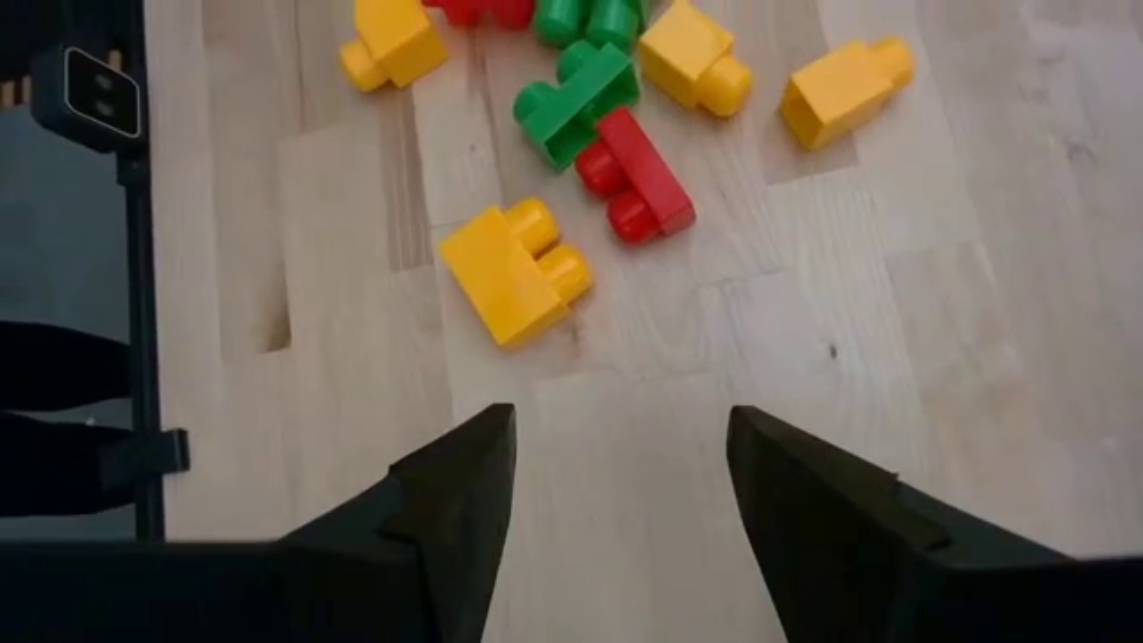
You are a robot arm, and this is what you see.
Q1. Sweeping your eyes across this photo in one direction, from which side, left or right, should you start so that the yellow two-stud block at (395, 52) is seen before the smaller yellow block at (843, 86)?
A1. Left.

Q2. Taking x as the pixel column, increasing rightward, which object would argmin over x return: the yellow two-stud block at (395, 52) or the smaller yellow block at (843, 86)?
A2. The yellow two-stud block.

